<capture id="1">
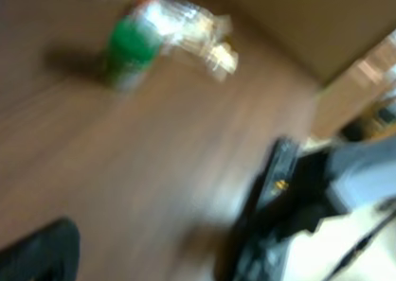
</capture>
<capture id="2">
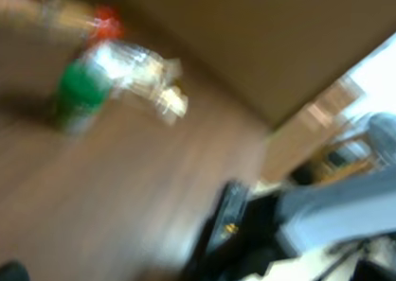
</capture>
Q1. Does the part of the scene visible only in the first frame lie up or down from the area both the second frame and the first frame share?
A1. down

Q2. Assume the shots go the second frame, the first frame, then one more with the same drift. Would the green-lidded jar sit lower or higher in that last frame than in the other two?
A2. higher

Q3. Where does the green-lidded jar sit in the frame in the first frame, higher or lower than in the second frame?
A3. higher

